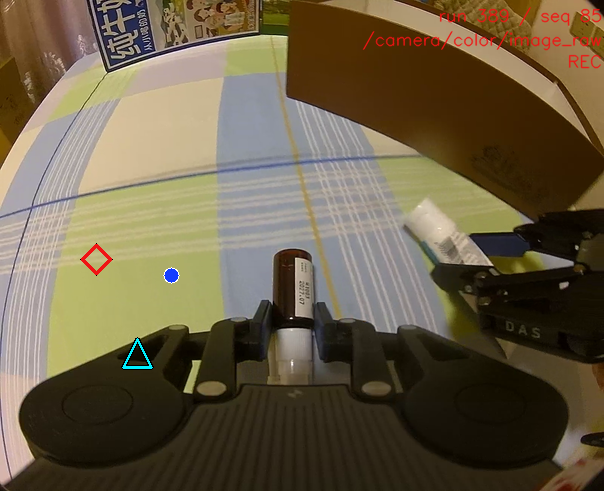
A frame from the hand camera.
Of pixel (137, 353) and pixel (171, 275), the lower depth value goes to pixel (137, 353).
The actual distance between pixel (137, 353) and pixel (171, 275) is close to 11.1 cm.
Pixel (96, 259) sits 18.0 cm from the camera.
